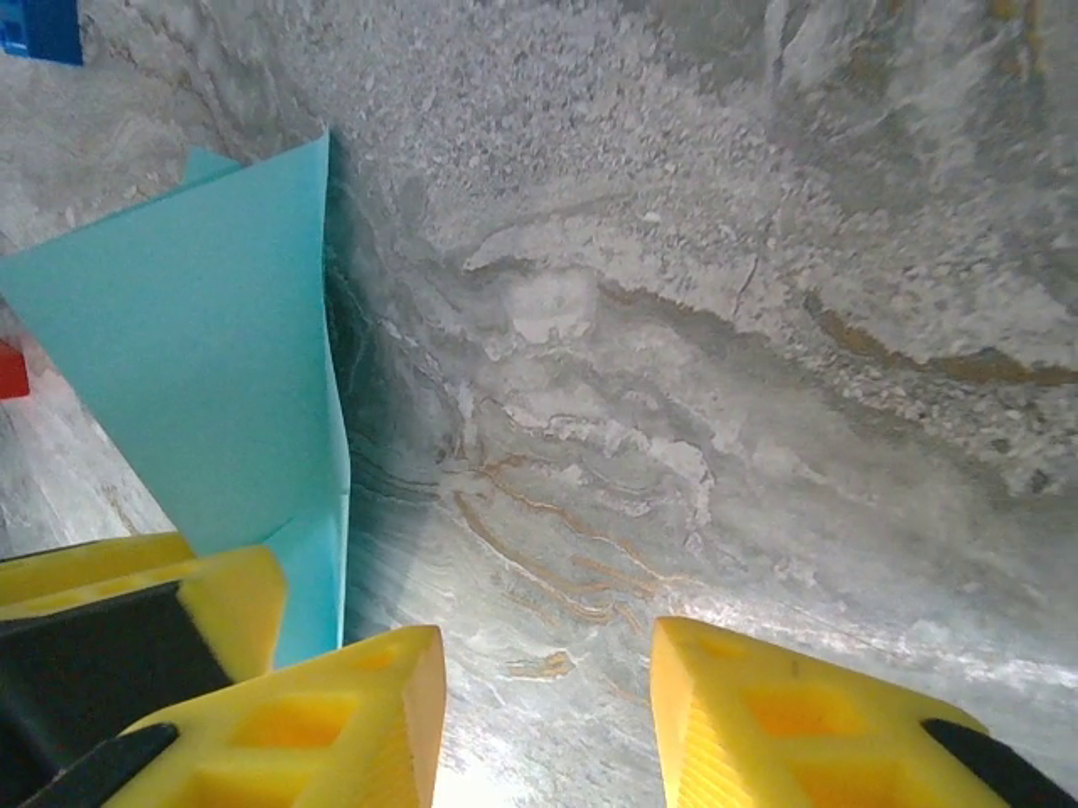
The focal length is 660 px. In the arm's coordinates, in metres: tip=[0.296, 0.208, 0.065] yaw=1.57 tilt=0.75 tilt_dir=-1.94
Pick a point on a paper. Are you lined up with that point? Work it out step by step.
Paper: at (177, 310)
Spot straight below the gripper: (712, 543)
Error right in the image ≈ -0.132 m
Error up in the image ≈ 0.046 m
Image right, in the arm's axes = (cos(yaw), sin(yaw)) = (cos(1.57), sin(1.57)) = (0.001, 1.000)
Image up, in the arm's axes = (-sin(yaw), cos(yaw)) = (-1.000, 0.001)
Move = error right × image right + error up × image up = -0.132 × (0.001, 1.000) + 0.046 × (-1.000, 0.001) = (-0.046, -0.132) m
Target = tip + move = (0.296, 0.208) + (-0.046, -0.132) = (0.250, 0.076) m
Length of the move = √((-0.046)² + (-0.132)²) = 0.140 m
Lined up (within 0.02 m)? 0.140 ≥ 0.02, so no
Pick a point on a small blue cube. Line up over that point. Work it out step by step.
Small blue cube: at (39, 29)
Spot straight below the gripper: (712, 543)
Error right in the image ≈ -0.286 m
Error up in the image ≈ 0.157 m
Image right, in the arm's axes = (cos(yaw), sin(yaw)) = (cos(1.57), sin(1.57)) = (0.001, 1.000)
Image up, in the arm's axes = (-sin(yaw), cos(yaw)) = (-1.000, 0.001)
Move = error right × image right + error up × image up = -0.286 × (0.001, 1.000) + 0.157 × (-1.000, 0.001) = (-0.157, -0.286) m
Target = tip + move = (0.296, 0.208) + (-0.157, -0.286) = (0.139, -0.078) m
Length of the move = √((-0.157)² + (-0.286)²) = 0.326 m
Lined up before the move (within 0.02 m)? 0.326 ≥ 0.02, so no
